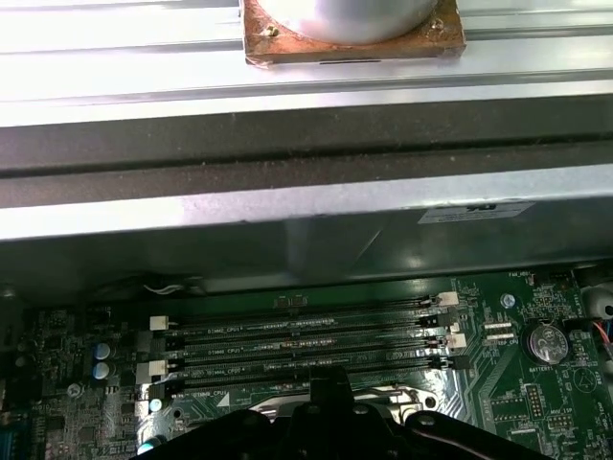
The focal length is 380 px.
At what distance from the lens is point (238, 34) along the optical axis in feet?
0.891

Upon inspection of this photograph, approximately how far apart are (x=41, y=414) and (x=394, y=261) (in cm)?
18.5

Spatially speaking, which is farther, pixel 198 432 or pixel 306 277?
pixel 306 277

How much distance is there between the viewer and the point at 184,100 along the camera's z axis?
25.8 centimetres

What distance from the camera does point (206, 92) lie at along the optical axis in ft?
0.852

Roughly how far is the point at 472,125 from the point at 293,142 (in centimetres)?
3.0

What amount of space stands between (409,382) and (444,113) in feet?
0.537

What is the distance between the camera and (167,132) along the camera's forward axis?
0.060 m

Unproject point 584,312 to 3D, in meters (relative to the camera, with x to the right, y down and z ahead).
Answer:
(0.154, 0.043, 0.207)

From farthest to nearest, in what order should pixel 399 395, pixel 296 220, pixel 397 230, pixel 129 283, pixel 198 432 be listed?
pixel 399 395 → pixel 129 283 → pixel 397 230 → pixel 198 432 → pixel 296 220

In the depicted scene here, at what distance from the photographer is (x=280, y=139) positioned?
0.061 m

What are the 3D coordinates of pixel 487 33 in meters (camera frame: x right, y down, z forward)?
(0.135, -0.151, 0.281)

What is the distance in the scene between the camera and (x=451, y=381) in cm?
19.4

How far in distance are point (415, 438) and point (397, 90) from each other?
0.759ft

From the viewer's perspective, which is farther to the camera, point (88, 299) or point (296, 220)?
point (88, 299)

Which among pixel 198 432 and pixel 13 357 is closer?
pixel 198 432

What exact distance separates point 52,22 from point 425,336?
0.328 metres

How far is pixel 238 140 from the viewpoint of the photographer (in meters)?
0.060

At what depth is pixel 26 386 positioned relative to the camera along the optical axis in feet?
0.603

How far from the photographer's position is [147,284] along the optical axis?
0.559 ft

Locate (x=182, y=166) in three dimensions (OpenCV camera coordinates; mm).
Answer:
(-20, -11, 60)

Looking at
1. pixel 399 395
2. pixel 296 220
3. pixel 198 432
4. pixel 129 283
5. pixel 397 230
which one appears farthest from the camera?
pixel 399 395

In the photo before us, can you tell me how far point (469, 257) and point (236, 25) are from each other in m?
0.230
